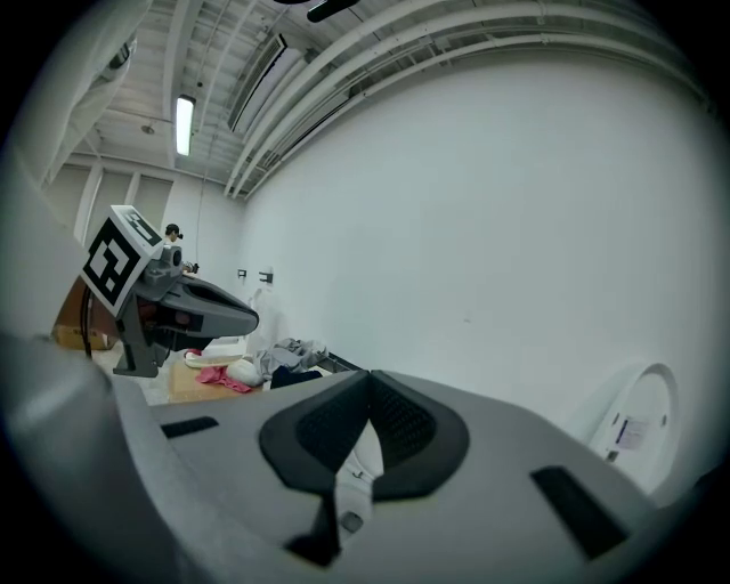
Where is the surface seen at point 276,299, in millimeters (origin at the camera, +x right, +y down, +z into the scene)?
(-858, 107, 1467)

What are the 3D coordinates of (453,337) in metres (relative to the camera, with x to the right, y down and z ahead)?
(0.306, 0.181, 0.582)

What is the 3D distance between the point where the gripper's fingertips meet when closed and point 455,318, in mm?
578

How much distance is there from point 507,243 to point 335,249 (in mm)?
852

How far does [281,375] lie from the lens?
1.893 feet

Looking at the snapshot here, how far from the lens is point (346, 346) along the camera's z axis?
0.895 meters

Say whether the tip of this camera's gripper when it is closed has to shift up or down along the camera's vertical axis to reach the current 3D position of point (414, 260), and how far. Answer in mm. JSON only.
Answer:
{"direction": "up", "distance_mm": 167}

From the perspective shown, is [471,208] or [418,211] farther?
[418,211]

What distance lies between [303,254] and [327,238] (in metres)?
0.284

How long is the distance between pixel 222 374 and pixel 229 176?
3.487m

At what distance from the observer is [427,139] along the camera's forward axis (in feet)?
2.235

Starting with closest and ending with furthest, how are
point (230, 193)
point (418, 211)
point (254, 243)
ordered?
point (418, 211) → point (254, 243) → point (230, 193)

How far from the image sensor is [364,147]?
94.2cm

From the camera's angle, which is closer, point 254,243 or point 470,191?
point 470,191

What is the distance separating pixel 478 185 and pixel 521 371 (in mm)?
691

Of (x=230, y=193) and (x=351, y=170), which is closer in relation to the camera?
(x=351, y=170)

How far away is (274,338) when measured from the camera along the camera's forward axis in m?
1.450

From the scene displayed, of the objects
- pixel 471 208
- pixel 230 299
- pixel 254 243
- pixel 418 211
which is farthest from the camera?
pixel 254 243

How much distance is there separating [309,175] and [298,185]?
19.1 cm

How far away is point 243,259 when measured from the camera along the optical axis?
2436mm

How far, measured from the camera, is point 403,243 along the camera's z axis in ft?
2.421

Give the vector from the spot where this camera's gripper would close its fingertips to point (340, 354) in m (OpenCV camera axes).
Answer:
(-0.156, 0.317, 0.808)

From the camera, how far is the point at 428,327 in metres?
0.642

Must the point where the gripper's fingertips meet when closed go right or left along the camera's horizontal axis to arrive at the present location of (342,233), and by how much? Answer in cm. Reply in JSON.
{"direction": "left", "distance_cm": 15.3}

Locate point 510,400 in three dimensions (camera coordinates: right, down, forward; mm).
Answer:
(482, 389, 426)

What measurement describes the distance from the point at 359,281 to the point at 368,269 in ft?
0.255

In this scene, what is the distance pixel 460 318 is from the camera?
0.574 m
